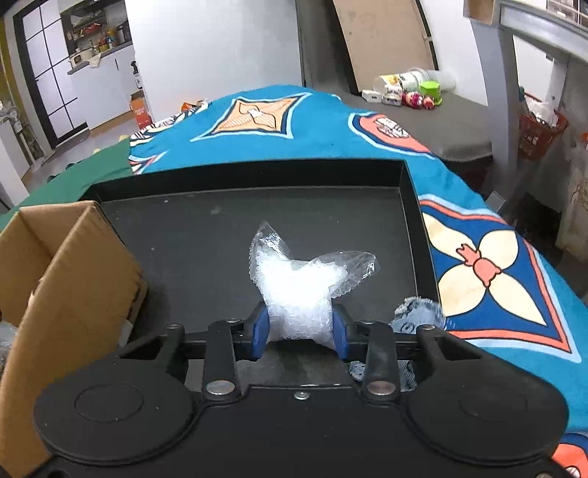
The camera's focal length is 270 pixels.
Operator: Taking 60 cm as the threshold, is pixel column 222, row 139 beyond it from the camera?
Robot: nope
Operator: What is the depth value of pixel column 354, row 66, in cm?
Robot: about 57.9 cm
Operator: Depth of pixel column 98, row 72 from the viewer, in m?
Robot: about 1.634 m
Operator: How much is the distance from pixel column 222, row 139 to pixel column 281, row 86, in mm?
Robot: about 269 mm
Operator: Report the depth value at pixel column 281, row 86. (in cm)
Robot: about 57.6 cm
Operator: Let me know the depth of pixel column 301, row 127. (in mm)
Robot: about 408 mm
